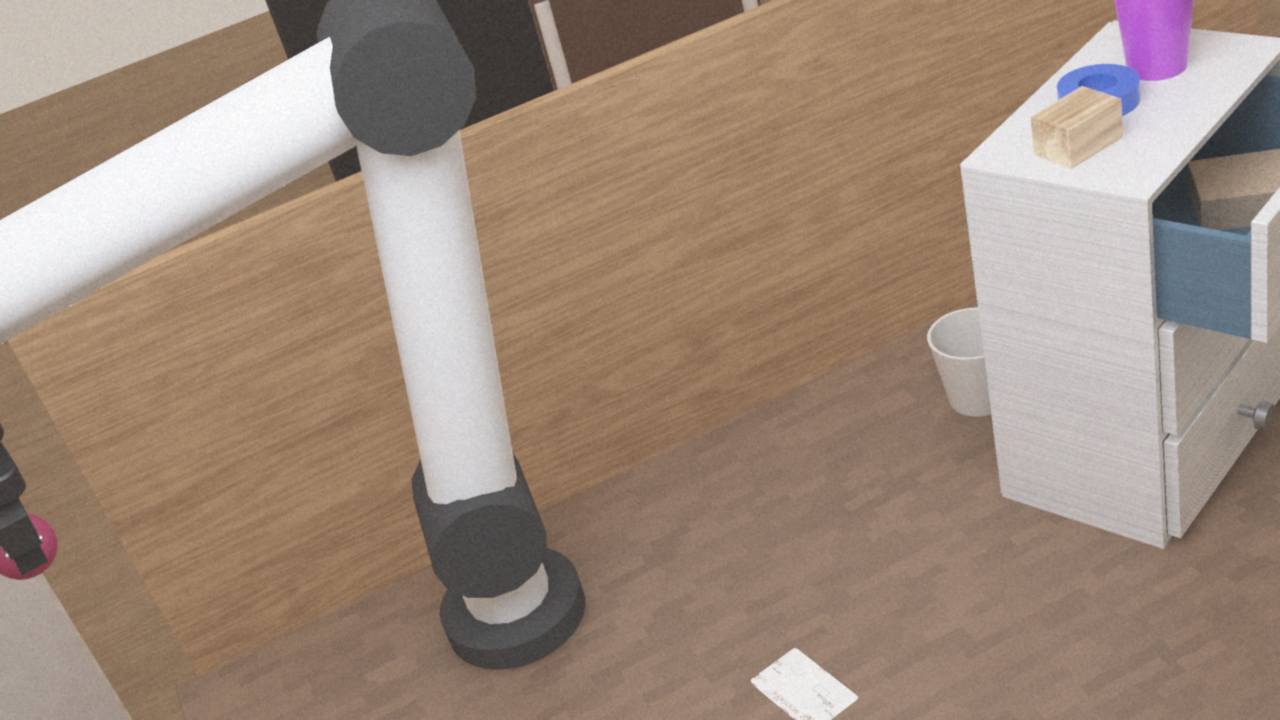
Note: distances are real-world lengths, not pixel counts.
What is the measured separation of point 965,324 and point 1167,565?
1.145 ft

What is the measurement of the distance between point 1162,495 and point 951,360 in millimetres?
269

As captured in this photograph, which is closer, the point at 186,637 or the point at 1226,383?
the point at 1226,383

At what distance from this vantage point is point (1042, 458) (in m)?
1.44

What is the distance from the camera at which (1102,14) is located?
200.6 centimetres

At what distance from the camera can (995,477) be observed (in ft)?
5.01

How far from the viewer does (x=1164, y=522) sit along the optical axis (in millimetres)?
1388

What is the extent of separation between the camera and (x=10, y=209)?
4.68 m

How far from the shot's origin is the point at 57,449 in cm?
354.0

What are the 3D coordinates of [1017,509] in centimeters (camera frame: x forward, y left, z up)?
(148.5, -36.0, -14.2)

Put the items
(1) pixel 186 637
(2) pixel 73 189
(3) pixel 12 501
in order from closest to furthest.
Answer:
(2) pixel 73 189 → (3) pixel 12 501 → (1) pixel 186 637

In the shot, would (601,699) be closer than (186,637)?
Yes

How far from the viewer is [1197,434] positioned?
1365 millimetres

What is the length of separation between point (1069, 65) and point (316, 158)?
673 millimetres

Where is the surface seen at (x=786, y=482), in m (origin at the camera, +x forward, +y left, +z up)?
(1.592, -0.150, -0.125)

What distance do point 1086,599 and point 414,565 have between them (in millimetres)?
885

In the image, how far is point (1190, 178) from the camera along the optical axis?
4.504 ft
